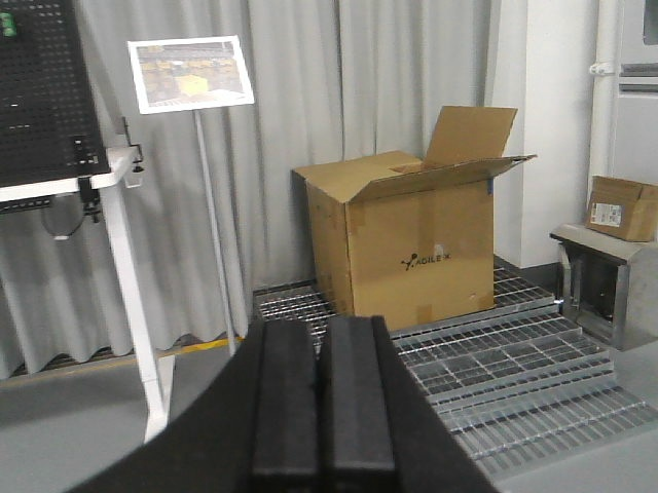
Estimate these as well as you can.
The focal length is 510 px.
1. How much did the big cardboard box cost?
Can't tell from the photo
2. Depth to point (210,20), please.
1.79 m
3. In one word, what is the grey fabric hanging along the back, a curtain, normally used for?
Screening
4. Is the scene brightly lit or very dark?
Brightly lit
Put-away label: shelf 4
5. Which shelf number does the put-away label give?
Shelf 4
